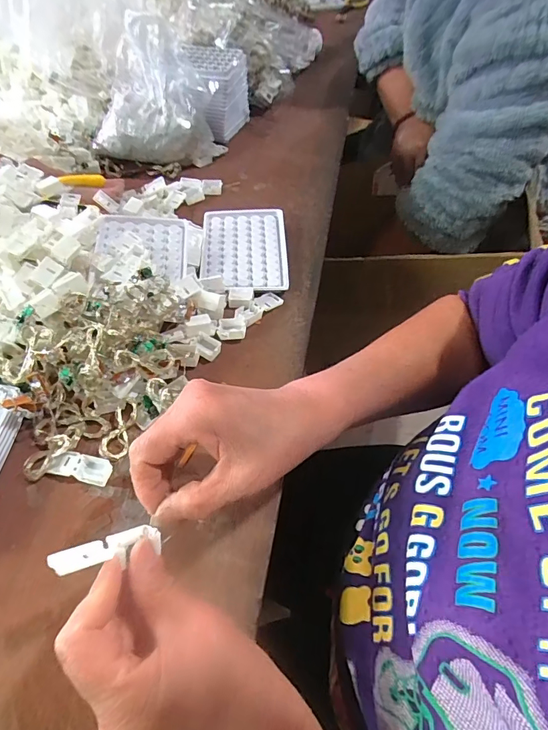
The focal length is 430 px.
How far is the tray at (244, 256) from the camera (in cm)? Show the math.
Edge pixels: (201, 251), (287, 251)
Physical span ≈ 9.6 cm
Span in the image = 287 - 201 = 86 px
Depth = focal length × physical span / span in the image = 430 × 9.6 / 86 = 48.0 cm
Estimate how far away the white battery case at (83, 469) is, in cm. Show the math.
Edge pixels: (52, 460), (111, 475)
Physical span ≈ 4.7 cm
Span in the image = √((111 - 52)² + (475 - 460)²) = 61 px
Depth = focal length × physical span / span in the image = 430 × 4.7 / 61 = 33.1 cm
